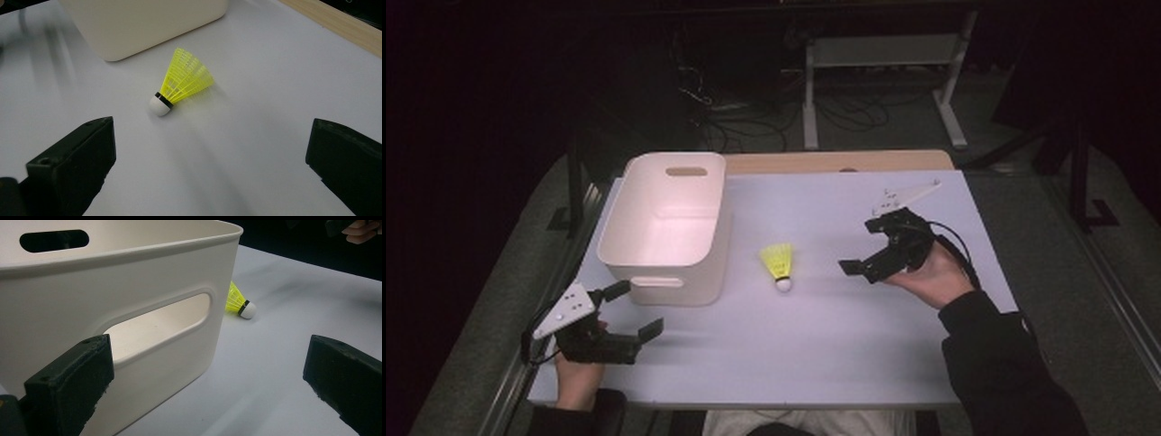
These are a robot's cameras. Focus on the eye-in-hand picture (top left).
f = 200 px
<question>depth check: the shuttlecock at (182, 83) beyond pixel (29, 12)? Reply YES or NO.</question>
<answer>NO</answer>
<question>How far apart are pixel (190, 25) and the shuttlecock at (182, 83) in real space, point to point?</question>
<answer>approximately 0.141 m</answer>
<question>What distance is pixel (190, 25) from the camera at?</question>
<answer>approximately 0.322 m</answer>
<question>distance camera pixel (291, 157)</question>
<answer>approximately 0.210 m</answer>
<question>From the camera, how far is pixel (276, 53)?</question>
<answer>approximately 0.298 m</answer>
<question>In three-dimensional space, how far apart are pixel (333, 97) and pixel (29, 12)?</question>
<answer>approximately 0.583 m</answer>
